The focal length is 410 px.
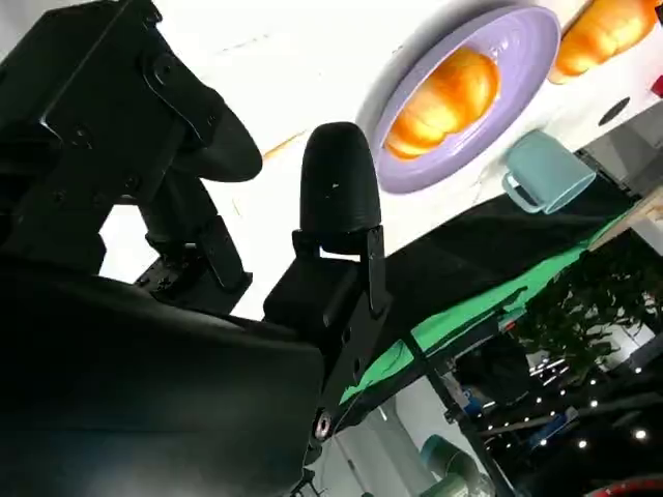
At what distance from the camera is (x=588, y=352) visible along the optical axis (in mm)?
3399

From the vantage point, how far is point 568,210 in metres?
1.006

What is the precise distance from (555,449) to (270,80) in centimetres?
525.0

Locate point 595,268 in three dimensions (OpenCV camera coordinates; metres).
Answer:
(2.113, 0.130, 3.233)

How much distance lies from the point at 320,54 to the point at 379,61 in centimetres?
5.3

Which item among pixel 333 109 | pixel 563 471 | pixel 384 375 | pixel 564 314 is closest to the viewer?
pixel 333 109

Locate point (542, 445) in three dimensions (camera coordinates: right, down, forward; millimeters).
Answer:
(2293, 2113, 4384)

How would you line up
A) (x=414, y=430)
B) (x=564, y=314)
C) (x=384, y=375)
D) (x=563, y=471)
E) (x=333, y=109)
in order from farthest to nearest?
(x=563, y=471)
(x=564, y=314)
(x=414, y=430)
(x=384, y=375)
(x=333, y=109)

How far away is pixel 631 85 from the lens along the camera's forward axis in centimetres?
60.3

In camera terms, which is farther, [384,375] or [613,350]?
[613,350]

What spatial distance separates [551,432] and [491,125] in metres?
5.020

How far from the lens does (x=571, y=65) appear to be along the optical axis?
1.263 feet

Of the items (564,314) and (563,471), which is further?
(563,471)

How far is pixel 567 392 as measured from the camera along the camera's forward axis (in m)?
4.149

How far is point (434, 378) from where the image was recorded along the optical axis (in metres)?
0.818

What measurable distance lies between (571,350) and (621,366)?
816 millimetres

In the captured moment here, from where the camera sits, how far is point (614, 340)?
11.508ft

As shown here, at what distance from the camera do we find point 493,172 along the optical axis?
1.930ft

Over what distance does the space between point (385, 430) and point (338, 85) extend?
1.551 metres

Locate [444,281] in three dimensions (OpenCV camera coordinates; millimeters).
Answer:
(256, 65, 921)

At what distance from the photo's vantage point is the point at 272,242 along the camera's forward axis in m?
0.394

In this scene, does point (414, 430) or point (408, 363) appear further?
point (414, 430)

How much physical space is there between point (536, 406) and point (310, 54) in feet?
16.088
